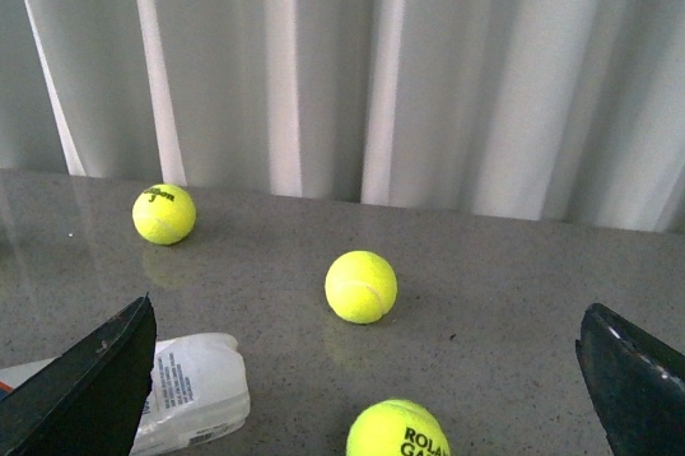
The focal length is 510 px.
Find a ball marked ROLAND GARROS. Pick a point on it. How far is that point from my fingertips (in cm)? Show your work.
Where the fingertips would meet: pixel (357, 315), depth ~ 10.0 cm
Ball marked ROLAND GARROS: pixel (397, 452), depth ~ 30.0 cm
Ahead = object depth - fingertip depth = 30.0 - 10.0 = 20.0 cm
Right of the fingertips ~ 4.0 cm
Down from the fingertips ~ 12.7 cm
Total distance = sqrt(ahead**2 + right**2 + down**2) = sqrt(20.0**2 + 4.0**2 + 12.7**2) = 24.0 cm
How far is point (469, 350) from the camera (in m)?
0.46
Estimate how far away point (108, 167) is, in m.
0.73
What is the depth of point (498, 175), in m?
0.65
